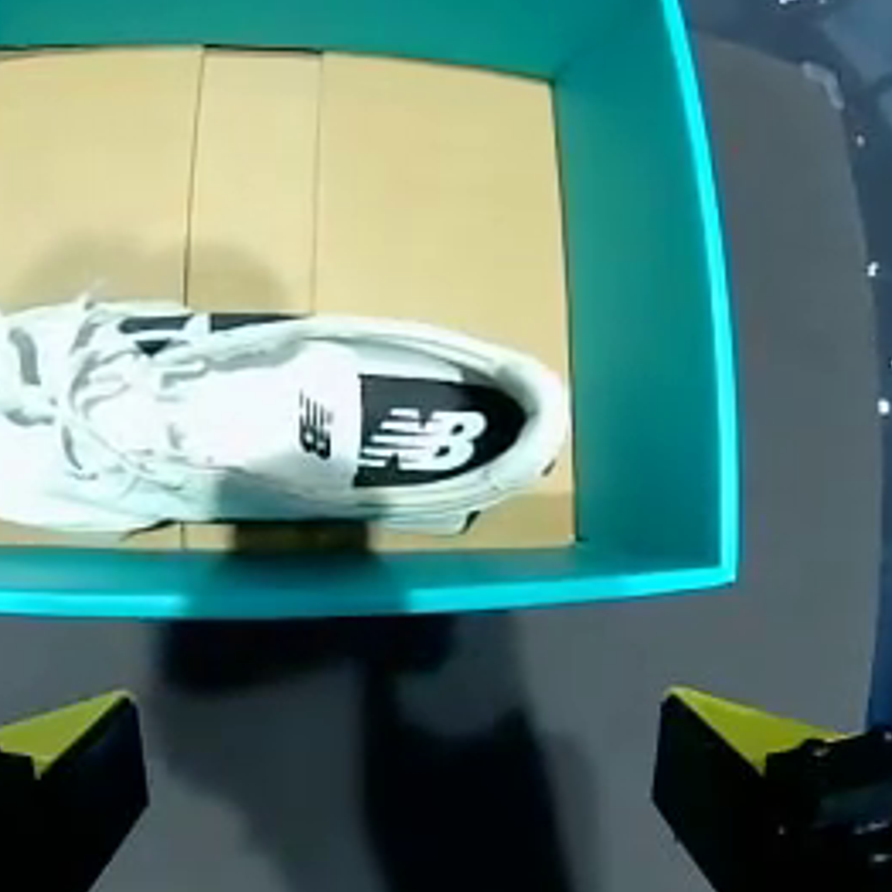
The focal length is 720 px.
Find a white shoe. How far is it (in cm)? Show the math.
Position in the image: (229, 423)
Opposite edges: (229, 519), (239, 315)
Size in pixels = √((239 - 229)² + (519 - 315)²) = 204 px
Actual size ≈ 7.9 cm
Distance = focal length × actual size / size in pixels = 720 × 7.9 / 204 = 27.9 cm
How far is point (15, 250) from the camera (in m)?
0.335
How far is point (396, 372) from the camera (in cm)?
32.5
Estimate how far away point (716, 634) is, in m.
0.419
